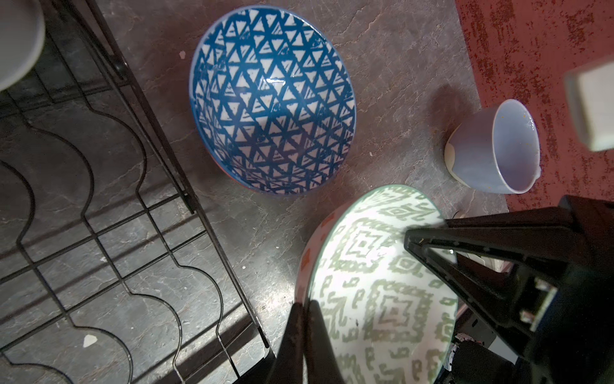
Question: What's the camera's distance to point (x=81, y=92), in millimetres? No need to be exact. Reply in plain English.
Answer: Point (x=81, y=92) lies at roughly 165 mm from the camera.

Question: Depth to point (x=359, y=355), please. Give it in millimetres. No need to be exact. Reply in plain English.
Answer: Point (x=359, y=355) has a depth from the camera of 144 mm.

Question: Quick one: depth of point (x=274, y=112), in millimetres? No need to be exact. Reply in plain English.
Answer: In camera coordinates, point (x=274, y=112) has a depth of 190 mm.

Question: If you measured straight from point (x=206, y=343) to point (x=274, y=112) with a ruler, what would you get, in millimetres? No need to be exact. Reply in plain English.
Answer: The 3D distance between point (x=206, y=343) and point (x=274, y=112) comes to 210 mm.

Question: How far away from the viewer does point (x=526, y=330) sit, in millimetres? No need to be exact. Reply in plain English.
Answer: As far as I can tell, point (x=526, y=330) is 109 mm from the camera.

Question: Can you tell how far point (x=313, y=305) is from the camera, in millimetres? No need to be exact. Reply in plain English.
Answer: Measured from the camera, point (x=313, y=305) is 89 mm away.

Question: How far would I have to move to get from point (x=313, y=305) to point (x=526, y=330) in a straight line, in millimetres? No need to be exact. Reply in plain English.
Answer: The estimated distance from point (x=526, y=330) to point (x=313, y=305) is 112 mm.

